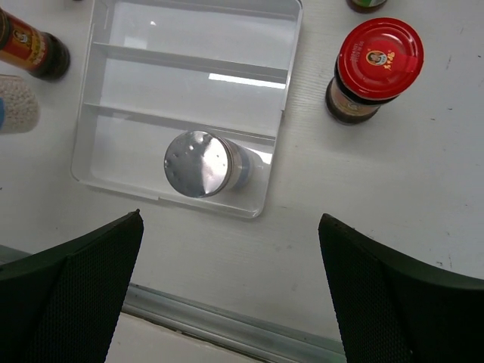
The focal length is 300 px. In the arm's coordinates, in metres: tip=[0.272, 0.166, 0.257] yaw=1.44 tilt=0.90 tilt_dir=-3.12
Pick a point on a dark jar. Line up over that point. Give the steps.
Dark jar: at (34, 51)
Going straight down, the gripper lands at: (273, 198)
Error right in the image ~ -0.309 m
Error up in the image ~ 0.192 m
Image right, in the arm's axes = (cos(yaw), sin(yaw)) = (cos(1.44), sin(1.44)) = (0.130, 0.991)
Image up, in the arm's axes = (-sin(yaw), cos(yaw)) = (-0.991, 0.130)
Move = error right * image right + error up * image up = -0.309 * (0.130, 0.991) + 0.192 * (-0.991, 0.130) = (-0.230, -0.281) m
Target = tip + move = (0.272, 0.166) + (-0.230, -0.281) = (0.042, -0.115) m
Length of the move = sqrt((-0.230)**2 + (-0.281)**2) = 0.363 m
Already lined up (within 0.02 m)? 0.363 >= 0.02, so no
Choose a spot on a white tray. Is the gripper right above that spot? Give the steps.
White tray: at (175, 67)
Going straight down, the gripper lands at: (273, 198)
Error right in the image ~ -0.133 m
Error up in the image ~ 0.178 m
Image right, in the arm's axes = (cos(yaw), sin(yaw)) = (cos(1.44), sin(1.44)) = (0.130, 0.991)
Image up, in the arm's axes = (-sin(yaw), cos(yaw)) = (-0.991, 0.130)
Move = error right * image right + error up * image up = -0.133 * (0.130, 0.991) + 0.178 * (-0.991, 0.130) = (-0.194, -0.109) m
Target = tip + move = (0.272, 0.166) + (-0.194, -0.109) = (0.078, 0.057) m
Length of the move = sqrt((-0.194)**2 + (-0.109)**2) = 0.223 m
Lined up (within 0.02 m)? 0.223 >= 0.02, so no
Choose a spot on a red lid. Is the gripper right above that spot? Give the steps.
Red lid: at (380, 60)
Going straight down, the gripper lands at: (273, 198)
Error right in the image ~ 0.099 m
Error up in the image ~ 0.120 m
Image right, in the arm's axes = (cos(yaw), sin(yaw)) = (cos(1.44), sin(1.44)) = (0.130, 0.991)
Image up, in the arm's axes = (-sin(yaw), cos(yaw)) = (-0.991, 0.130)
Move = error right * image right + error up * image up = 0.099 * (0.130, 0.991) + 0.120 * (-0.991, 0.130) = (-0.106, 0.114) m
Target = tip + move = (0.272, 0.166) + (-0.106, 0.114) = (0.166, 0.280) m
Length of the move = sqrt((-0.106)**2 + 0.114**2) = 0.156 m
Lined up (within 0.02 m)? 0.156 >= 0.02, so no
